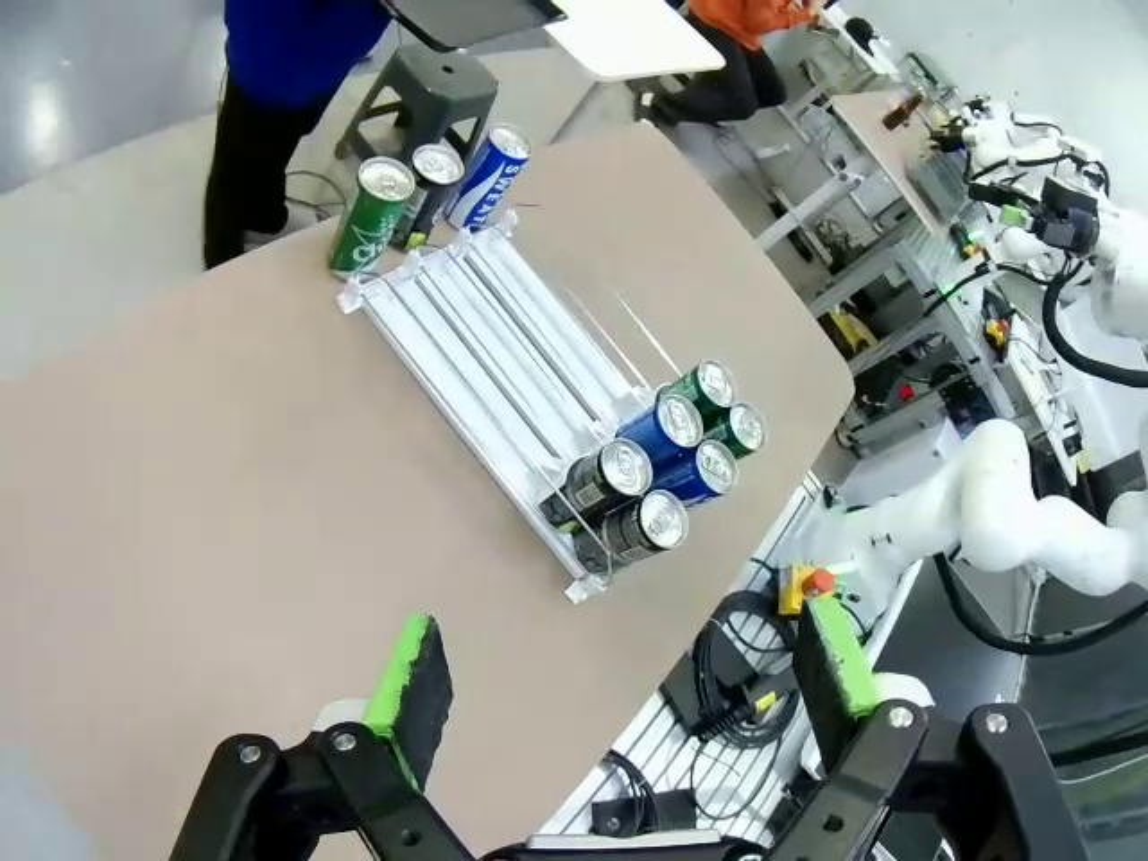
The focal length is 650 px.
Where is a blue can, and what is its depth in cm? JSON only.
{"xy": [704, 476], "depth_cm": 57.1}
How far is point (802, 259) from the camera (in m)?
2.97
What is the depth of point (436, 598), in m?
0.55
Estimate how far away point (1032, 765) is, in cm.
7.2
